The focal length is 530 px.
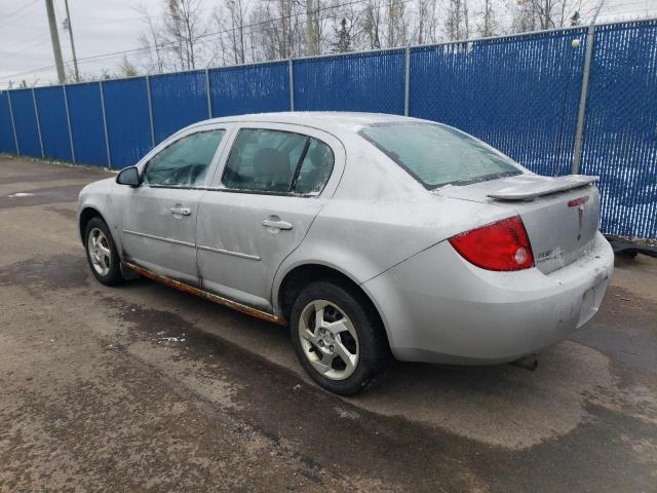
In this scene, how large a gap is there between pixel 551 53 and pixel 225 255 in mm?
5476

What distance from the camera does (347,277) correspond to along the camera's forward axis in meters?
2.97

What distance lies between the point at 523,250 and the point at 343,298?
0.98 metres

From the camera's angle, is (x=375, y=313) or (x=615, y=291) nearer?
(x=375, y=313)

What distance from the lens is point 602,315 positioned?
440 cm

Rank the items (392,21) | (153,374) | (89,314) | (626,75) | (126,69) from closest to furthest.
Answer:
(153,374), (89,314), (626,75), (392,21), (126,69)

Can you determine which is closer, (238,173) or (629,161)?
(238,173)

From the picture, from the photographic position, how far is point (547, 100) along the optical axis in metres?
6.96

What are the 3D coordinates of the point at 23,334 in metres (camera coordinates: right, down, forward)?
(-2.41, 0.69, 4.16)

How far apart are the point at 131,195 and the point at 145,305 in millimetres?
994

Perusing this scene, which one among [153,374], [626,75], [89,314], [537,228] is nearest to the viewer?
[537,228]

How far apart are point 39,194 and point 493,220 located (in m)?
12.3

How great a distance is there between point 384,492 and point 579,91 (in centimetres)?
606

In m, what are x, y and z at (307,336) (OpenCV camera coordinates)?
(-0.13, 0.56, 3.26)

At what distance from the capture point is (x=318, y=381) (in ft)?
10.7

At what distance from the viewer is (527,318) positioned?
253cm

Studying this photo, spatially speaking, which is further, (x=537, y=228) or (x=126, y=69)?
(x=126, y=69)

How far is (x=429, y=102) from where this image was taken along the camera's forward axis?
27.0ft

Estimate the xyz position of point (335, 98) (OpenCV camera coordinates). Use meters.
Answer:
(0.12, -2.68, 9.51)

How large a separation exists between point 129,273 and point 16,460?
2.72 m

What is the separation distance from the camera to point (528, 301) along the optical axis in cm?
253

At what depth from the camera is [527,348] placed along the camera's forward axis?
262cm

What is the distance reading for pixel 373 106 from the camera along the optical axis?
8984 mm
